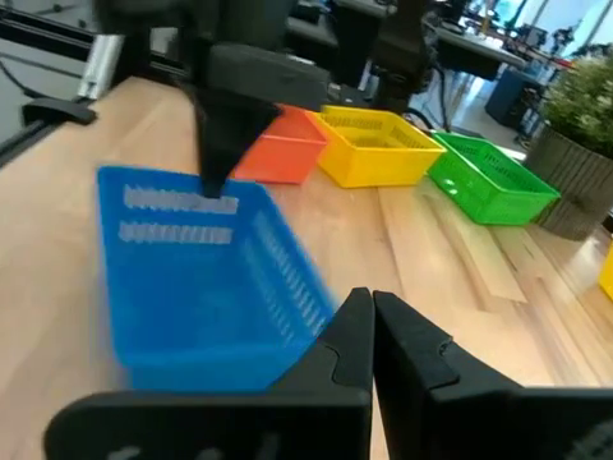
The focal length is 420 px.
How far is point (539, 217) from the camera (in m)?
0.553
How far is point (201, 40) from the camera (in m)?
0.189
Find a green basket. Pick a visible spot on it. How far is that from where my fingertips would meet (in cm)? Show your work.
Where the fingertips would meet: pixel (375, 304), depth: about 10.9 cm
Green basket: pixel (488, 184), depth: about 47.5 cm
Ahead = object depth - fingertip depth = 47.5 - 10.9 = 36.6 cm
Right of the fingertips: about 16.4 cm
Down from the fingertips: about -7.4 cm
Straight-line distance = sqrt(ahead^2 + right^2 + down^2) = sqrt(36.6^2 + 16.4^2 + (-7.4)^2) = 40.8 cm
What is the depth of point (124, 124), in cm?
43.7
